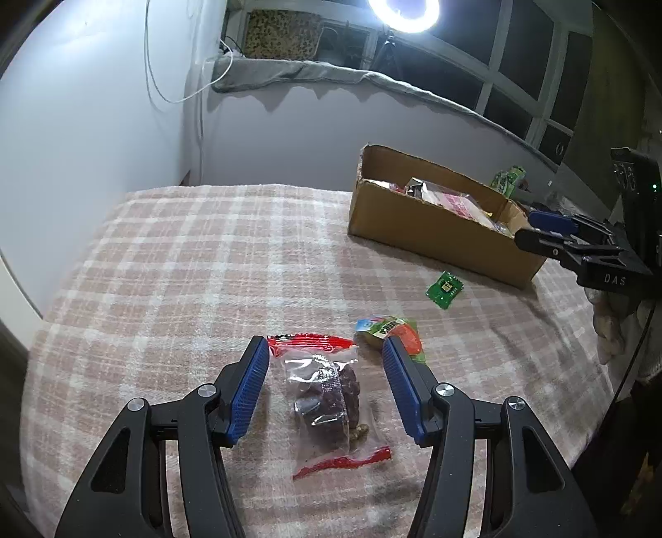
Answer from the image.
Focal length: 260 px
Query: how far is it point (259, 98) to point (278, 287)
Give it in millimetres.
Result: I get 600 millimeters.
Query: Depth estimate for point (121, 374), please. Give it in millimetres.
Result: 116 millimeters or so.
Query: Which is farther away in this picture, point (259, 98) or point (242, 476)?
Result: Point (259, 98) is deeper.
